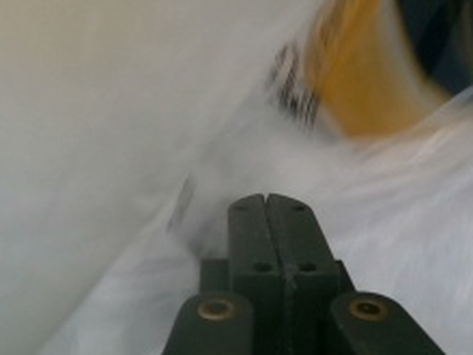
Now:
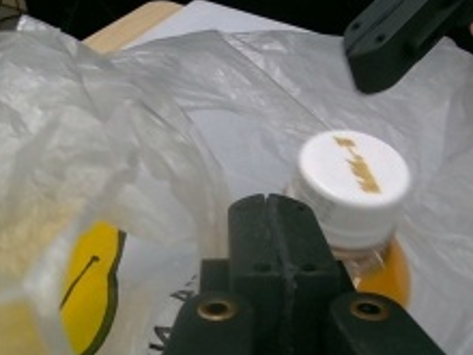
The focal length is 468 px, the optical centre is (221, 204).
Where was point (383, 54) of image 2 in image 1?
out of view
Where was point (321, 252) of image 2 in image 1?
on the gripper
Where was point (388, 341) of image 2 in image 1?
on the gripper
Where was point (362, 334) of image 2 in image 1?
on the gripper
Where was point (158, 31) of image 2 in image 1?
out of view
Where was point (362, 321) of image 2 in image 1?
on the gripper
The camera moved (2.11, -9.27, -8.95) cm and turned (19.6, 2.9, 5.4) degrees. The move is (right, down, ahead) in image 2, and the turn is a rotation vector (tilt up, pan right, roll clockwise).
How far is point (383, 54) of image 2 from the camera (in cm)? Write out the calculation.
Match in image 1: out of view, so can't triangulate
Depth by eye ≈ 16.3 cm
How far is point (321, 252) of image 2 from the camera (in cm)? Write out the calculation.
Match in image 1: it moves with the camera, so can't triangulate
Depth by eye ≈ 8.7 cm
